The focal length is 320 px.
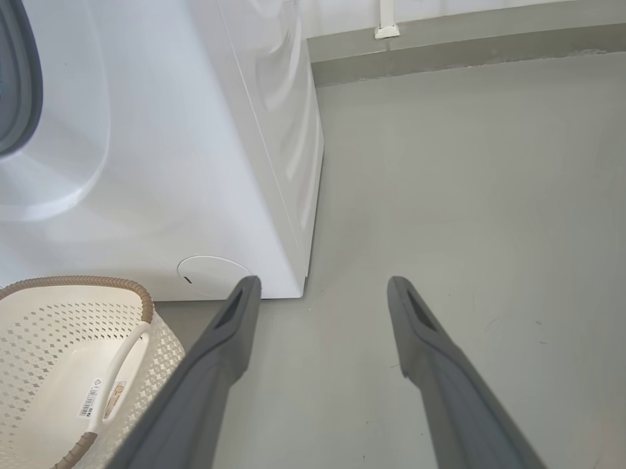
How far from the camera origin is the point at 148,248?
0.39 metres

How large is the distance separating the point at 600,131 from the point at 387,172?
16.20 inches

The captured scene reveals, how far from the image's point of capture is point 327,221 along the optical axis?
22.24 inches

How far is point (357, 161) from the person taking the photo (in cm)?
66.3

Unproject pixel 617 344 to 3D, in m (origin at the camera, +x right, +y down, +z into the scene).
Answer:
(0.345, 0.125, 0.352)

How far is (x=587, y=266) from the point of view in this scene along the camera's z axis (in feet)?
1.38

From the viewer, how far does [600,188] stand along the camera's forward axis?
502mm

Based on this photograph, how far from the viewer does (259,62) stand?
308 millimetres

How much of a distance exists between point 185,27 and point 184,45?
1.1 cm

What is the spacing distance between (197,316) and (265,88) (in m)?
0.34

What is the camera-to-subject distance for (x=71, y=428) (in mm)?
404

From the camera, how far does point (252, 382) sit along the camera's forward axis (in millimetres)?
402

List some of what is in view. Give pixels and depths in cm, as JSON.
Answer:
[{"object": "wall skirting", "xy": [482, 45], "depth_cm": 80.5}, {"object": "basket", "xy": [72, 281], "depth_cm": 40.7}, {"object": "white washing machine", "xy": [177, 163], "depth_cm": 28.0}, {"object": "round filter cover", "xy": [214, 275], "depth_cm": 42.0}]

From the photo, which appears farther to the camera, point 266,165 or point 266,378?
point 266,378

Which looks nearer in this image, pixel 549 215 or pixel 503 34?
pixel 549 215

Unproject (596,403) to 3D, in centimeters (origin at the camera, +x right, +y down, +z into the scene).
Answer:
(29.3, 17.5, 31.9)

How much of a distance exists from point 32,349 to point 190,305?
22.8 centimetres

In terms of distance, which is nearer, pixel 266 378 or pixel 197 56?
pixel 197 56
